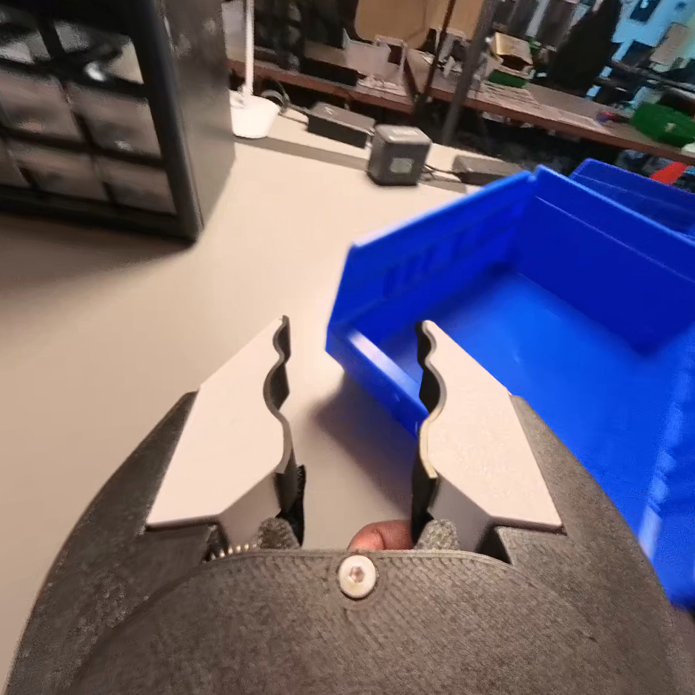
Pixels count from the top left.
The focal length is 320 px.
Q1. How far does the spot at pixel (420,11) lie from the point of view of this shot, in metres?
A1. 1.335 metres, roughly.

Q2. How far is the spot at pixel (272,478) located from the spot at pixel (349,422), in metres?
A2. Close to 0.157 metres.

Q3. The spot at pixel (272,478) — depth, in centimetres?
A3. Close to 6.9 centimetres.

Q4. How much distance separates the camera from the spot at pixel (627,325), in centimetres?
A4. The spot at pixel (627,325) sits about 32.6 centimetres away.

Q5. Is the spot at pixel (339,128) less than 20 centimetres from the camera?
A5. No.

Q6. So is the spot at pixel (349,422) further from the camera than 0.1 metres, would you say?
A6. Yes.

